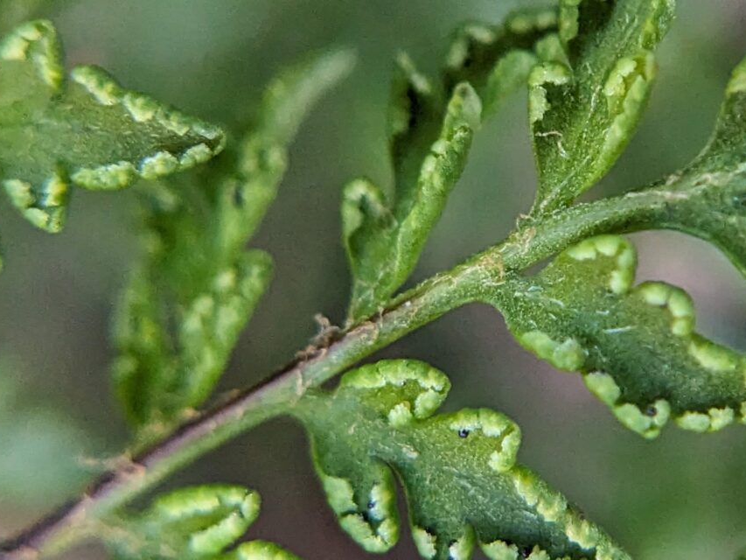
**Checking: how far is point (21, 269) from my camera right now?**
roughly 4.9 centimeters

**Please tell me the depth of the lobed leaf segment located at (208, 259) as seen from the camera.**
roughly 4.5 centimeters

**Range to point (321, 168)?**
roughly 5.1 centimeters

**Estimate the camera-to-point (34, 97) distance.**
roughly 3.9 centimeters

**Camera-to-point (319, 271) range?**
roughly 5.1 centimeters

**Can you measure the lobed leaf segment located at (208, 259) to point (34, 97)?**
roughly 0.8 centimeters

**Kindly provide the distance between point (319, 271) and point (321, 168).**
roughly 0.4 centimeters

